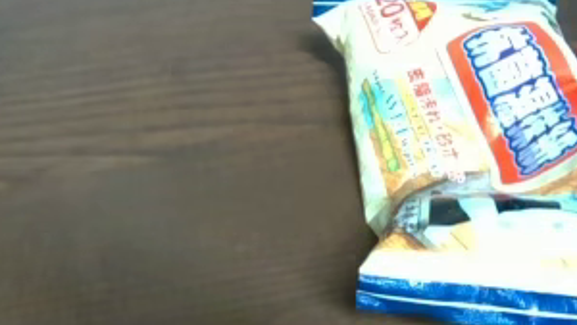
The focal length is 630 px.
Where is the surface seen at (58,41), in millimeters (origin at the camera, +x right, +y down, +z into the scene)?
(-143, -75, 382)

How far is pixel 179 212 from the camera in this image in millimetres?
286

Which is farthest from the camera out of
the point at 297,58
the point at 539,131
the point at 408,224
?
the point at 297,58

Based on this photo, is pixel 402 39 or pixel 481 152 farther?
pixel 402 39

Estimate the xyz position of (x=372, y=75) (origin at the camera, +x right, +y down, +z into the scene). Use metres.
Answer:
(0.038, -0.040, 0.300)

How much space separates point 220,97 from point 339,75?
0.069m

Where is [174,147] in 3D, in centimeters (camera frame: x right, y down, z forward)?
(-5.9, -0.8, 31.7)

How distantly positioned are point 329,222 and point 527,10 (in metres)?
0.131

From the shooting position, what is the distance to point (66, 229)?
276mm

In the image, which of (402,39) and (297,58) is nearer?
(402,39)

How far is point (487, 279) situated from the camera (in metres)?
0.211

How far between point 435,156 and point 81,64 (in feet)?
0.699

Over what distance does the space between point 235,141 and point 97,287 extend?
0.346 feet

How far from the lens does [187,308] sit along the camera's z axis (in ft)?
0.818

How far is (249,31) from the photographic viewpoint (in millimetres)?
392

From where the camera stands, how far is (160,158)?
0.311 m

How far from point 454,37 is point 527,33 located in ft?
0.099

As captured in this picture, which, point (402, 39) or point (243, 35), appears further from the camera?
point (243, 35)

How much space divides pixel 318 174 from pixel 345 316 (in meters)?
0.080

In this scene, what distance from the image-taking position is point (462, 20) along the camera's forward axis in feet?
0.975

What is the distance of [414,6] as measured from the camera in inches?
12.16

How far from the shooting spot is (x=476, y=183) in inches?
10.09

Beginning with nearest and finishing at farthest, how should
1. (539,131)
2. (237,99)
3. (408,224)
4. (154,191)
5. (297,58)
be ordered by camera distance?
1. (408,224)
2. (539,131)
3. (154,191)
4. (237,99)
5. (297,58)
